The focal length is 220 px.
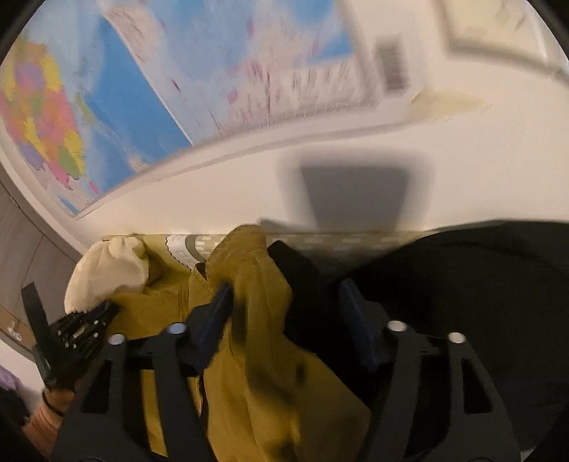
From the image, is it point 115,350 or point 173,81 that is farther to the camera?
point 173,81

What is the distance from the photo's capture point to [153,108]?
155 millimetres

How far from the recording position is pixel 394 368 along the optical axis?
5.4 cm

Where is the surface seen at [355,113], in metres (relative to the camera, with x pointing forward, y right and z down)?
(0.118, 0.044, -0.073)

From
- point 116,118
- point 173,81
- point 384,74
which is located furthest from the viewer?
point 116,118

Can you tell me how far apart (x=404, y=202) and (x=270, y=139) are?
117 mm

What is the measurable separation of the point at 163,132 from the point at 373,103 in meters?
0.182

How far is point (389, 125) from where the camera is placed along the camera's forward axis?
4.58 inches

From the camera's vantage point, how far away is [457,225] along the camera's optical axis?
15.4cm

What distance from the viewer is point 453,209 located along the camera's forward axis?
145 mm

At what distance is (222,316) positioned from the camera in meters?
0.097

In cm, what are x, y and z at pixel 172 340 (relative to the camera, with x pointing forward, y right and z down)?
(6.6, -4.1, 4.0)

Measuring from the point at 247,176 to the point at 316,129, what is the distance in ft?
0.251

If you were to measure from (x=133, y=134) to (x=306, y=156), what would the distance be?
19.3 centimetres

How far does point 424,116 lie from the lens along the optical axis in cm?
10.2

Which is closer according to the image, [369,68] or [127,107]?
[369,68]

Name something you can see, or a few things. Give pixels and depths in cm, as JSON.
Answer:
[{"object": "black cloth", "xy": [462, 277], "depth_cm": 12.0}]

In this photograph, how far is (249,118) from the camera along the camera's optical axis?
14.5 cm
